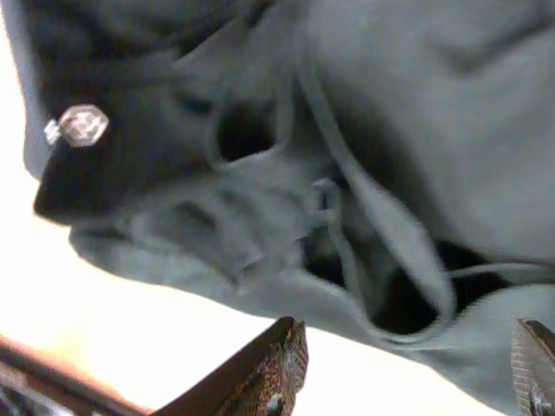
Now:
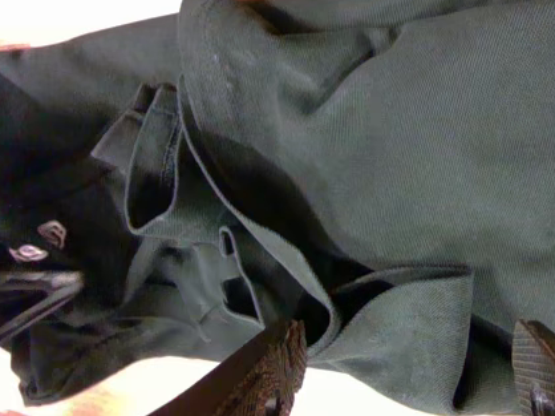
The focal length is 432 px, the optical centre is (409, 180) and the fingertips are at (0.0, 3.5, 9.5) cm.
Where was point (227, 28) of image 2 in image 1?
out of view
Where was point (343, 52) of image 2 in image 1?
[515, 13]
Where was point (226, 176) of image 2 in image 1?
[339, 124]
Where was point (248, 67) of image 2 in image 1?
[398, 3]
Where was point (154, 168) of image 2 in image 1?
[249, 98]
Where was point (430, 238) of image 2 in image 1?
out of view
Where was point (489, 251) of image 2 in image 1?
out of view
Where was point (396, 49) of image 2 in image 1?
out of view
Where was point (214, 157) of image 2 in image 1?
[329, 100]
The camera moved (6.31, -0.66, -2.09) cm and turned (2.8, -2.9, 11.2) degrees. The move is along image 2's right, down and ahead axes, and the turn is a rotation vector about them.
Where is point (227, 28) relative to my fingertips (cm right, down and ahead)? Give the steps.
Match in image 1: out of view, so can't triangulate
Depth ≈ 18.9 cm
Right of the camera = (x − centre x) × depth / focal length = (227 − 409) × 18.9 / 432 = -8.0 cm
Down from the camera = (y − centre y) × depth / focal length = (28 − 180) × 18.9 / 432 = -6.6 cm
Offset = (right, down, depth) − fingertips = (-8.0, -6.6, 18.9) − (0.0, 3.5, 9.5) = (-8.0, -10.1, 9.4) cm
Is that point where the fingertips would close? no
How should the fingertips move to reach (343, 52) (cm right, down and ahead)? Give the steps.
Match in image 1: (515, 13)
Lens distortion: small
Without the rotation = (515, 13) rotated by (-2.8, 2.9, -11.2) degrees = (504, 16)
Disparity in x = 504 − 343 = 161 px
Pixels from centre = 504 − 409 = 95 px
Depth = (focal length × move right − pixels from centre × move ahead) / disparity = (432 × 6.31 − 95 × (-2.09)) / 161 = (2725.92 − (-198.55)) / 161 = 2924.47 / 161 = 18.2 cm
Right of the camera = (x − centre x) × depth / focal length = (343 − 409) × 18.2 / 432 = -2.8 cm
Down from the camera = (y − centre y) × depth / focal length = (52 − 180) × 18.2 / 432 = -5.4 cm
Offset = (right, down, depth) − fingertips = (-2.8, -5.4, 18.2) − (0.0, 3.5, 9.5) = (-2.8, -8.9, 8.7) cm
Is that point where the fingertips would close? no
